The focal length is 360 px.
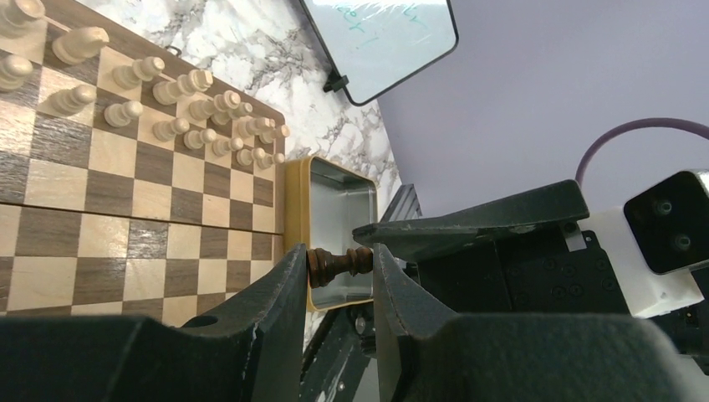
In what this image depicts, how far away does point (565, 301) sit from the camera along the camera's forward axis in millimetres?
182

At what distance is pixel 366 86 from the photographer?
1.945 ft

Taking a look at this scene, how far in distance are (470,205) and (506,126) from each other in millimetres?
205

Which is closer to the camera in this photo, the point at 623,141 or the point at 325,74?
the point at 325,74

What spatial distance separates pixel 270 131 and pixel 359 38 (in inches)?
10.10

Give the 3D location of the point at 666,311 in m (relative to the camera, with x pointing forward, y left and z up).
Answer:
(0.181, -0.156, -0.053)

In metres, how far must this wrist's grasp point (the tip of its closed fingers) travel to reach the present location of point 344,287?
0.37

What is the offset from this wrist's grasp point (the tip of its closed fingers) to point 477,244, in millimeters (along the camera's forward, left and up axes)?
(49, -73, -2)

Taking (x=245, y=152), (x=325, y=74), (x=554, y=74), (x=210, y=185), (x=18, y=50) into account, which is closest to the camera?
(x=18, y=50)

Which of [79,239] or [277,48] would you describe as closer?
[79,239]

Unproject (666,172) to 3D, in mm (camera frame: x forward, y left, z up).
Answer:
(681, -588, 63)

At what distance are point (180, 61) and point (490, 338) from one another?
0.35 m

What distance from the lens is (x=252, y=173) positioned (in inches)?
14.82

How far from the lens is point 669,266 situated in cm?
17.2

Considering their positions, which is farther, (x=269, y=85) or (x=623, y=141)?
(x=623, y=141)

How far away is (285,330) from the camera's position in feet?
0.28

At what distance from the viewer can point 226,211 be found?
1.113 feet

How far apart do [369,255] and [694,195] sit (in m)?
0.15

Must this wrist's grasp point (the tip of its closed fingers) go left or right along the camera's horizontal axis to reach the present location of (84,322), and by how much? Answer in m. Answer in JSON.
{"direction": "left", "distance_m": 0.018}

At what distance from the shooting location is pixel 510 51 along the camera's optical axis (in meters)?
0.66

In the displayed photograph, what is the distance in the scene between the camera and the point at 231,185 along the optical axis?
0.35m

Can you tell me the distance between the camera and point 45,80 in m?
0.22

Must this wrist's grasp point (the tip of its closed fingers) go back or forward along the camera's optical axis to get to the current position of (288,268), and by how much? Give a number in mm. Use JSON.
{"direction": "back", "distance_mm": 38}

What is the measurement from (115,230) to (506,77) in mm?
680

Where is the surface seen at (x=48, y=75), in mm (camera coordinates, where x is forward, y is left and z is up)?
(225, 194, 81)

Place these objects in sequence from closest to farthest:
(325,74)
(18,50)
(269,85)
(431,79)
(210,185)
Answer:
1. (18,50)
2. (210,185)
3. (269,85)
4. (325,74)
5. (431,79)

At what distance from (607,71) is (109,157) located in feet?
2.44
